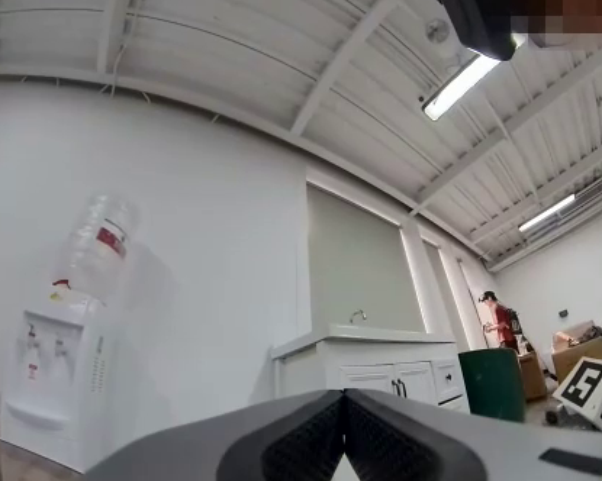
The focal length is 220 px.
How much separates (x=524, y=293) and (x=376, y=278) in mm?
4046

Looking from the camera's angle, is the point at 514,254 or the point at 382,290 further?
the point at 514,254

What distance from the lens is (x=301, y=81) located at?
1.96 meters

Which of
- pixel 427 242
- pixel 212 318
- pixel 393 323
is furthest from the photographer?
pixel 427 242

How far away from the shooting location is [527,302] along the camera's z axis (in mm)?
2931

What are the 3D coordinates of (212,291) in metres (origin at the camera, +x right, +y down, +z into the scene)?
(-0.488, 0.268, 1.164)

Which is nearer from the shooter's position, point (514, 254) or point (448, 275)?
point (448, 275)

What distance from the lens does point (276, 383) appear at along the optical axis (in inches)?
38.22

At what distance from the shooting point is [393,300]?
1986 millimetres

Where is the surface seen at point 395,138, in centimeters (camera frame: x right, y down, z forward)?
(104.2, -122.5, 233.3)

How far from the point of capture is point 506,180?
245.9 centimetres

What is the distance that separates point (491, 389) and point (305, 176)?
93.59 inches

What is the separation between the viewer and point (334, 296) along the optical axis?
1.67 m

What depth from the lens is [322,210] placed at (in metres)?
2.27

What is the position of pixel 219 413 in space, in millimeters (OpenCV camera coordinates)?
(-408, 766, 808)

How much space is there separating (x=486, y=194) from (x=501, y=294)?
2.57 m

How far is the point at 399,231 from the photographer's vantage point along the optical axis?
9.495 ft

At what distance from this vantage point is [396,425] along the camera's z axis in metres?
0.05

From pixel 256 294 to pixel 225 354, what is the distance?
38.2 centimetres

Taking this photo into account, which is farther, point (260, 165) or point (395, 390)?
point (260, 165)

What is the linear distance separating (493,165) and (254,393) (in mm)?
3723

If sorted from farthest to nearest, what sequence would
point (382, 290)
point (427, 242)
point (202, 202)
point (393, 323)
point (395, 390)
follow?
point (427, 242), point (382, 290), point (393, 323), point (202, 202), point (395, 390)

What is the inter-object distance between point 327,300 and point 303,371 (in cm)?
84.7
